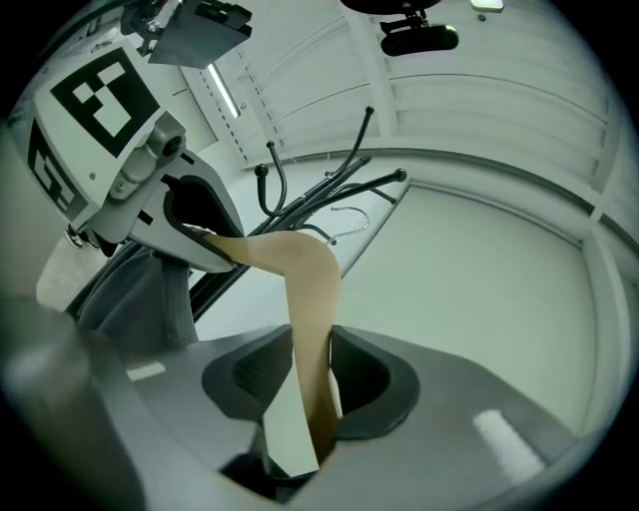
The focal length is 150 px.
**Which has the larger distance to the camera, pixel (247, 186) or pixel (341, 126)?**
Pixel (247, 186), by depth.

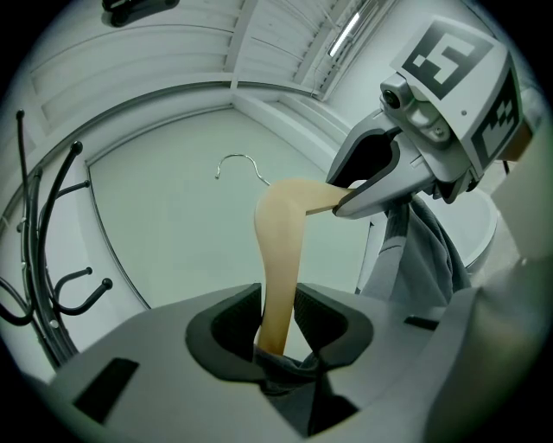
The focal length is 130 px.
**Which has the larger distance to the camera, pixel (186, 131) or pixel (302, 154)?**
Pixel (302, 154), by depth.

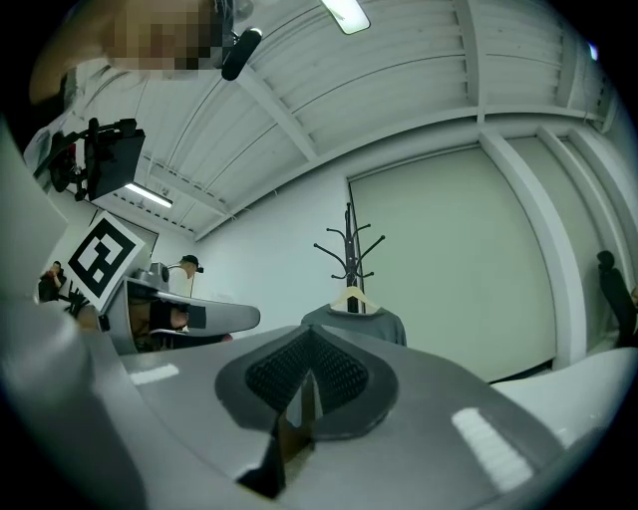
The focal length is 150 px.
**Which has the larger distance to the camera, pixel (403, 313) or pixel (309, 271)?**
Pixel (309, 271), by depth.

